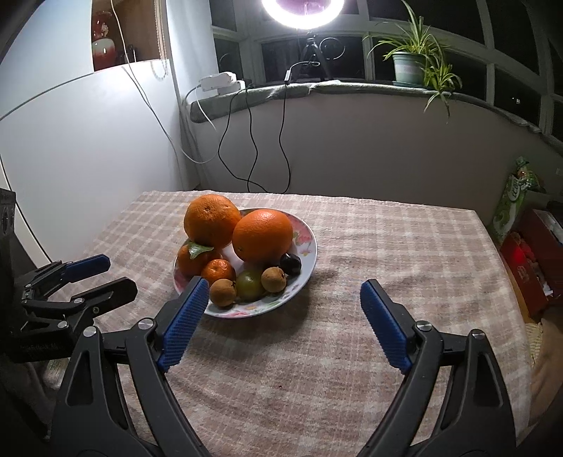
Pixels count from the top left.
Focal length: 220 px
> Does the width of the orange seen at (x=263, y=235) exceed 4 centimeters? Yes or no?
Yes
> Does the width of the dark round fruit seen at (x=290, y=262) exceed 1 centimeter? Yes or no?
Yes
